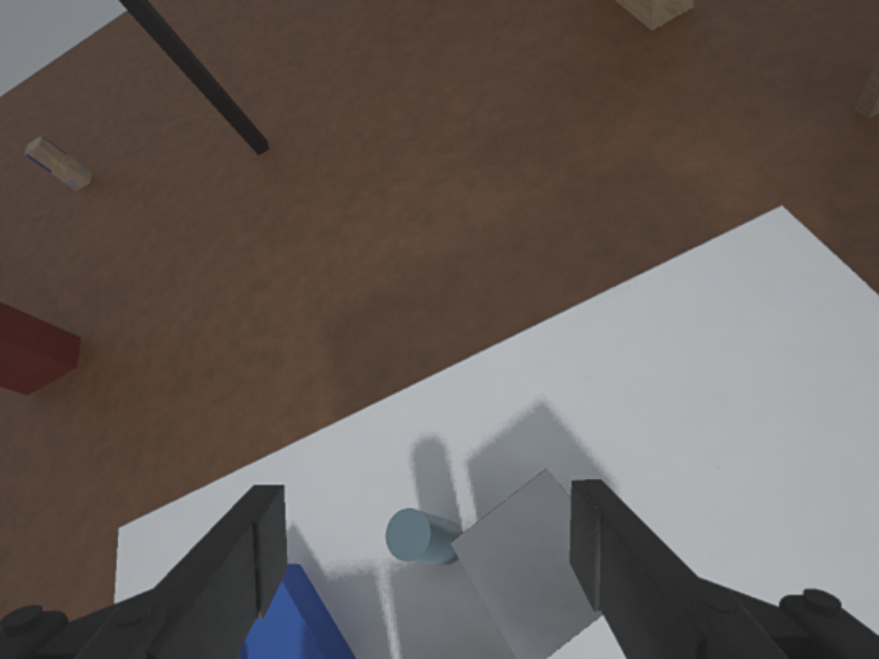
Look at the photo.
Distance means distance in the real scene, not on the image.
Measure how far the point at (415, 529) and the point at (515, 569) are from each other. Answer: 0.06 m
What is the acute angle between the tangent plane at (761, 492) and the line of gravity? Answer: 90 degrees
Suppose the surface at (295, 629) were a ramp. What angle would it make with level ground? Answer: 0 degrees
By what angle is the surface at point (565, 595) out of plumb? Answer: 90 degrees
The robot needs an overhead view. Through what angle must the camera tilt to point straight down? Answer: 34 degrees
